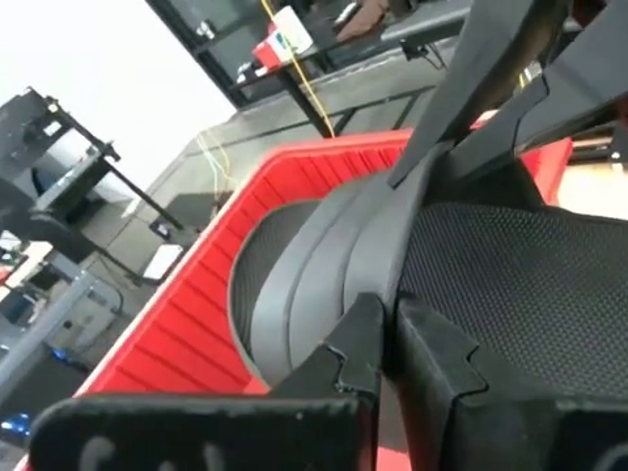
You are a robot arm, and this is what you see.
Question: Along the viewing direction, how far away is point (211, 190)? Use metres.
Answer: 4.153

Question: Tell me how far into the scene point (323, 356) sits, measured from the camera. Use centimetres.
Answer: 7.0

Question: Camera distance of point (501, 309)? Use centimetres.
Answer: 12.8

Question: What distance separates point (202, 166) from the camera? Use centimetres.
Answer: 485.8

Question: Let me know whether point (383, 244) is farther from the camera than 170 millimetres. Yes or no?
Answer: No.

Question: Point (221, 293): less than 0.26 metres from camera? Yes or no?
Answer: No.

